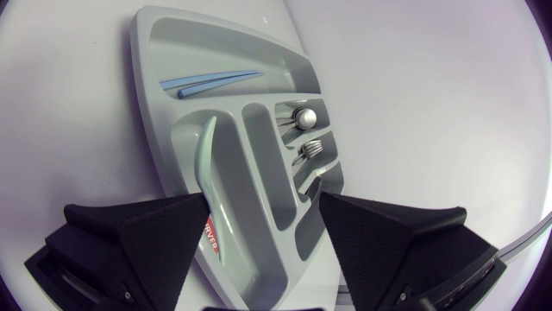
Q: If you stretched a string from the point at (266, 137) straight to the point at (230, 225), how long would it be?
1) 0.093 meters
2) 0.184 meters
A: 1)
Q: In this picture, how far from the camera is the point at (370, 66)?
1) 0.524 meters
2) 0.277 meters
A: 1)
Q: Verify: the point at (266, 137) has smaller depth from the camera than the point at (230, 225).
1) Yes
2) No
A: 2)
